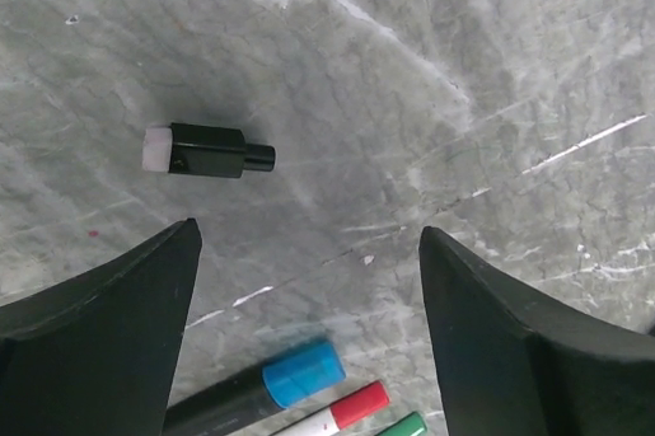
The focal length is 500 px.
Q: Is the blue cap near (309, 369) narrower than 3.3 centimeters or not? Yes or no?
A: yes
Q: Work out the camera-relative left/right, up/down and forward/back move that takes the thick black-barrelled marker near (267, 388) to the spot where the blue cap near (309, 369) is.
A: right 2 centimeters / up 1 centimeter / forward 0 centimeters
